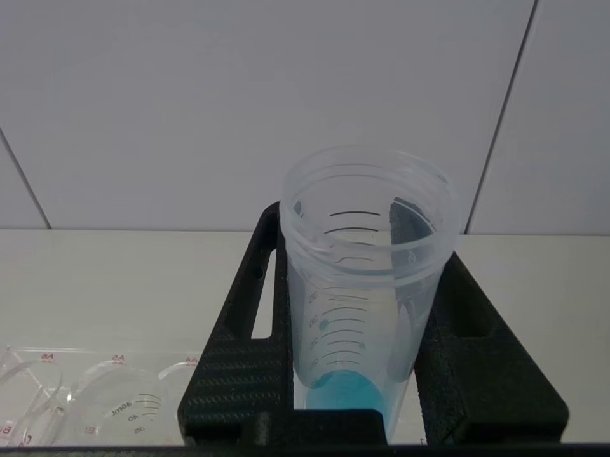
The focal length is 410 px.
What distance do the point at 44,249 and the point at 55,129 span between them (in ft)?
0.380

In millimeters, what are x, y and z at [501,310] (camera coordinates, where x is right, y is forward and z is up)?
(155, 320, -64)

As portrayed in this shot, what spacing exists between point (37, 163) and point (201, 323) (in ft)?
0.667

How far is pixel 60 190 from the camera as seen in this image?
1.221 ft

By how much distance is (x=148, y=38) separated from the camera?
287 millimetres

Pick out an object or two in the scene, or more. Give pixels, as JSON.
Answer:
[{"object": "open blue test tube", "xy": [363, 280]}, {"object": "clear rack", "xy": [67, 393]}]

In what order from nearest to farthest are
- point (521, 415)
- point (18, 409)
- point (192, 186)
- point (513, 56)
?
point (521, 415), point (18, 409), point (513, 56), point (192, 186)

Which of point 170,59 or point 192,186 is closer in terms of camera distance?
point 170,59

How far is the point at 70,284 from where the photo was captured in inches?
13.56

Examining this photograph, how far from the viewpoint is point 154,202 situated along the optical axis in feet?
1.237

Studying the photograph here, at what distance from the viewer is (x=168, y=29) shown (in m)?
0.283

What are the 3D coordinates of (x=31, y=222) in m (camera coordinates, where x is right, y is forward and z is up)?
(-0.264, 0.397, 0.006)

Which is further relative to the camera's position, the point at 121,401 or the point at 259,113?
the point at 259,113

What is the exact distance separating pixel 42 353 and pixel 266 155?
0.222 m

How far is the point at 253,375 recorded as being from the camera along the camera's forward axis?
0.233ft

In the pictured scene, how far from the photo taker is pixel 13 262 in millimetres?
365

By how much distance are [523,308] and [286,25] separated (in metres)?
0.279

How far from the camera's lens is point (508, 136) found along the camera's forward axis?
0.327m
